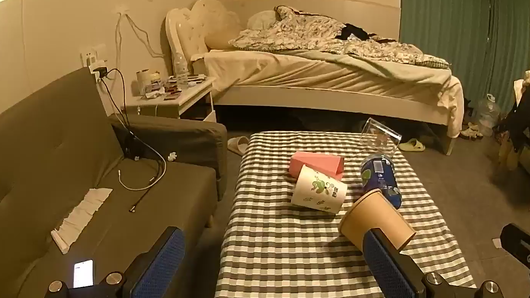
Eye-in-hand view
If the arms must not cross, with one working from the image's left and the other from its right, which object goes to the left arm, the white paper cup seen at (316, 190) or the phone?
the phone
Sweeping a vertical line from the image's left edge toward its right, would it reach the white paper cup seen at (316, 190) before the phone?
no
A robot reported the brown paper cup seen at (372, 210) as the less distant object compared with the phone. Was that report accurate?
yes
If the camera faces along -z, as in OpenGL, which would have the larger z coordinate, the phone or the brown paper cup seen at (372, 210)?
the brown paper cup
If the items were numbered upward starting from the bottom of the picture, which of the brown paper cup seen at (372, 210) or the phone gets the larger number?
the brown paper cup
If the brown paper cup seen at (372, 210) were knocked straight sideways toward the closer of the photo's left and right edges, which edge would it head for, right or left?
right
